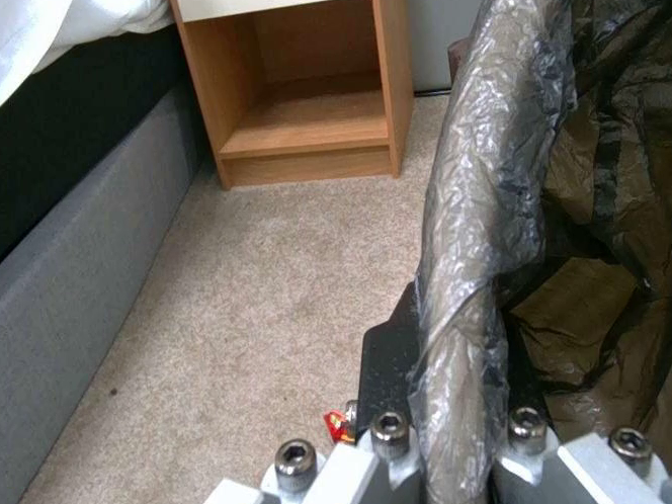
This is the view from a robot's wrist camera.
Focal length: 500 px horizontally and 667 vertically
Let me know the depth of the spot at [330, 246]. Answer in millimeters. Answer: 867 millimeters
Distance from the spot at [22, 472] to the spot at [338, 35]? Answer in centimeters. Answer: 87.8 centimeters
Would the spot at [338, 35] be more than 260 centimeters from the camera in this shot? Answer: no
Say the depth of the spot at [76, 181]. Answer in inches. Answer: 30.5 inches
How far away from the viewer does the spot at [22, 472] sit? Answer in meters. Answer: 0.646 meters
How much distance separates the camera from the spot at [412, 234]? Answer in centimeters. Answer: 84.6 centimeters
